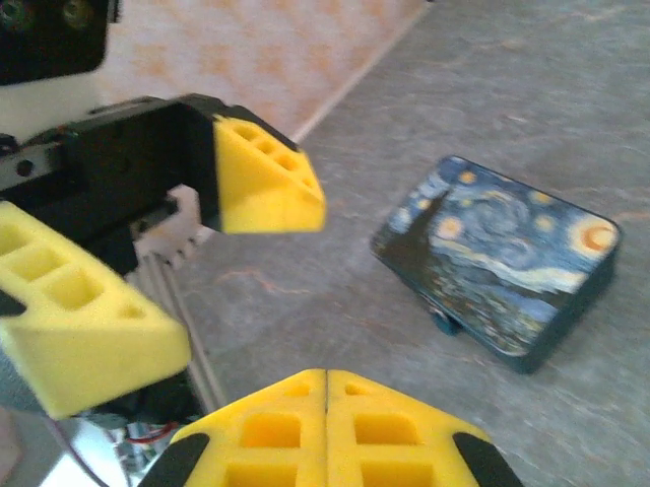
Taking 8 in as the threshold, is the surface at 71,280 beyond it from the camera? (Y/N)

N

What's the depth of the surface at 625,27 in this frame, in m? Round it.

0.45 m

